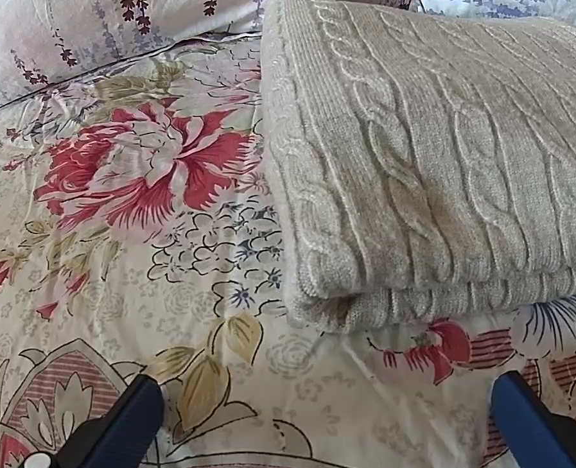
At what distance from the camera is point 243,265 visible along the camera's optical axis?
13.9cm

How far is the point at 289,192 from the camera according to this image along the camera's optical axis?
11.8 centimetres

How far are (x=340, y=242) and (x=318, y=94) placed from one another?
0.06 metres

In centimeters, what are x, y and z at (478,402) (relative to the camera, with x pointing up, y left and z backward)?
(-4.9, -5.6, -9.9)

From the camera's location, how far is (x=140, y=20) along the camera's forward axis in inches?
9.54

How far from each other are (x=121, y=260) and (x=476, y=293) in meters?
0.13

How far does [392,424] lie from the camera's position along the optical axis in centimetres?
9.7

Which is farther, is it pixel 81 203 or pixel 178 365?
pixel 81 203

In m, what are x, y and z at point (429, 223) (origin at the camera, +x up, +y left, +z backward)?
(0.003, -0.039, -0.106)

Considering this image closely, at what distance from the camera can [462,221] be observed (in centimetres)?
10.6

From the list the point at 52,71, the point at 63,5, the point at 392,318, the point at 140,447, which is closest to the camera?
the point at 140,447

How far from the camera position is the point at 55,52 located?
238mm

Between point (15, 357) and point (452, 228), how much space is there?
0.16m

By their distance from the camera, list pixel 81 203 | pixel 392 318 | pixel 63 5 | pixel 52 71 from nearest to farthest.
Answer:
pixel 392 318
pixel 81 203
pixel 63 5
pixel 52 71

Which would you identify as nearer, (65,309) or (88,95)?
(65,309)

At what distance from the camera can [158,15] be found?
244 mm

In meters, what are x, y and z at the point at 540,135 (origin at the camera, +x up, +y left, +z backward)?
(0.034, -0.080, -0.106)

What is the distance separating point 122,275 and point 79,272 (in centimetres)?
2.2

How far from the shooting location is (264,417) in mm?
102

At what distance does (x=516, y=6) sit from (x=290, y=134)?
26.2 cm

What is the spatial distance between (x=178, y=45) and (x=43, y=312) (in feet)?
0.77

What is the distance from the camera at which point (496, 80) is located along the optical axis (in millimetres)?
124

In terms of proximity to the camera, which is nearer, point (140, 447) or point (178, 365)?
point (140, 447)
